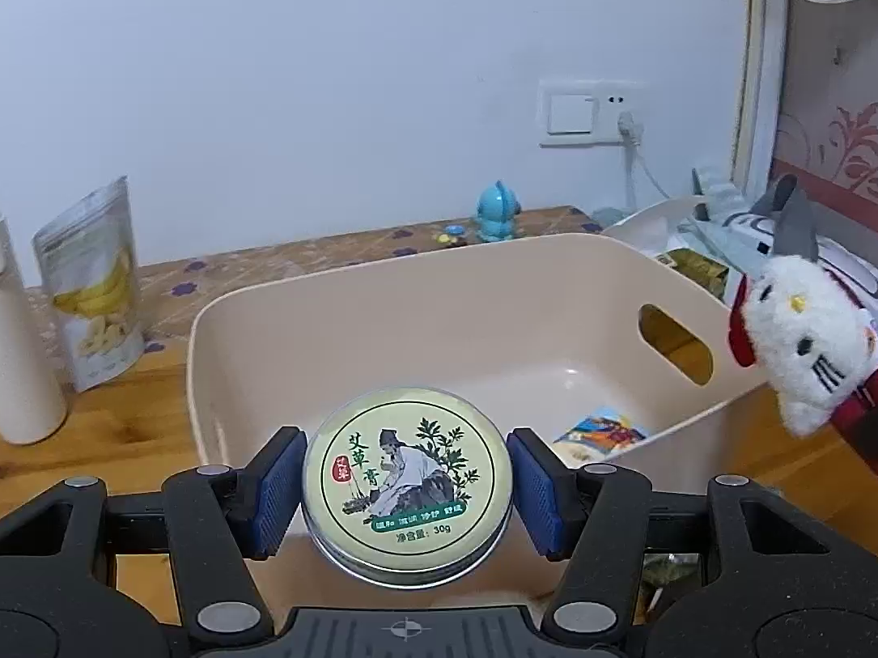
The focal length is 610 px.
A gripper closing on the round tin at 408,477 needs an opening of about 0.047 metres.
The beige plastic bin at 529,327 sits 0.452 metres from the camera.
The distance from the beige plastic bin at 529,327 to the round tin at 408,477 is 0.334 metres.
